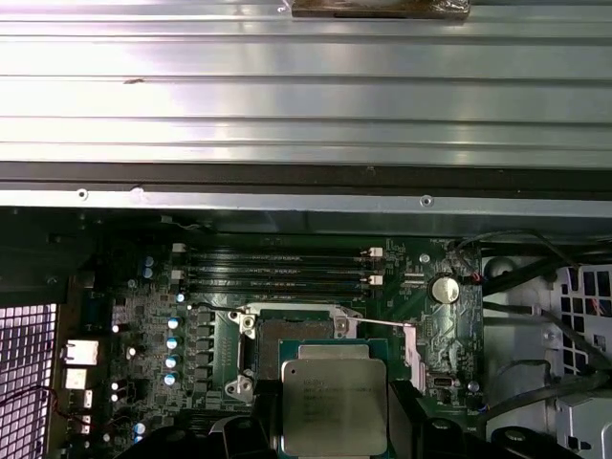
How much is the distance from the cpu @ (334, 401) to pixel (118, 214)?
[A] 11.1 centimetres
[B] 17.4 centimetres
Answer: [B] 17.4 centimetres
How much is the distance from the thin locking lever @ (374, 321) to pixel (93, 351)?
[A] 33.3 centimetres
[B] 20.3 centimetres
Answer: [B] 20.3 centimetres
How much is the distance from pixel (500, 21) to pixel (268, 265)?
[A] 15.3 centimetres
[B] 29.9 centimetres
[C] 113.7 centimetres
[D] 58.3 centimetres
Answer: [B] 29.9 centimetres
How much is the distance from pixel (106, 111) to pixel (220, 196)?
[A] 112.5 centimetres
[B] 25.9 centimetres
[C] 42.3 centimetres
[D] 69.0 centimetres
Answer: [B] 25.9 centimetres
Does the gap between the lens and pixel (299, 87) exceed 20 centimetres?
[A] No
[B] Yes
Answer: [B] Yes
